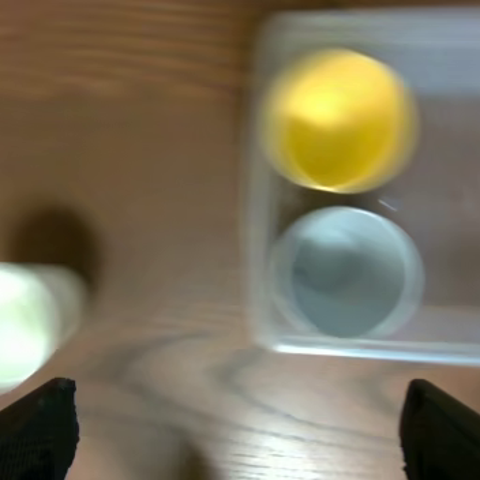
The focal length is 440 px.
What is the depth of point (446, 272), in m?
0.334
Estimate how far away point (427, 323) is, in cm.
33.8
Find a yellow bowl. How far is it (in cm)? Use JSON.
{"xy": [340, 116], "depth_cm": 28.8}
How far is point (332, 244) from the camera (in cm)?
33.5
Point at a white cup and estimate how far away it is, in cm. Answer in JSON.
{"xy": [345, 258], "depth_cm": 33.6}
